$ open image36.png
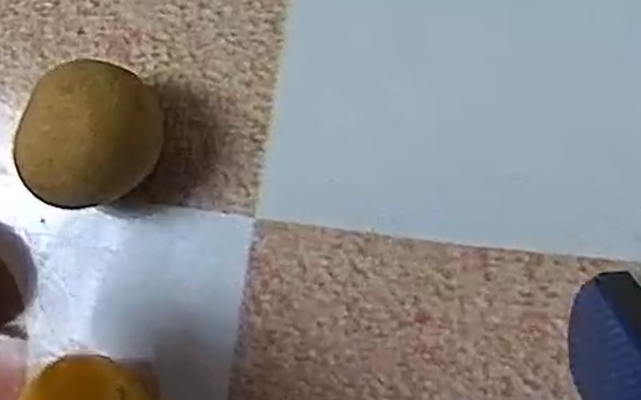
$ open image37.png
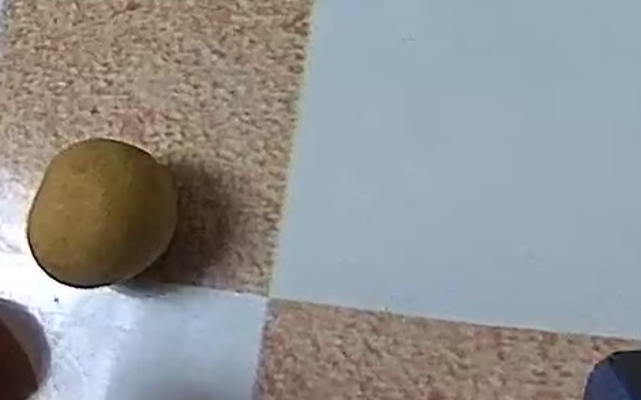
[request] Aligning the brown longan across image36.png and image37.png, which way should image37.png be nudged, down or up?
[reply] up
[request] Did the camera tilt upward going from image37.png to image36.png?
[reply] no
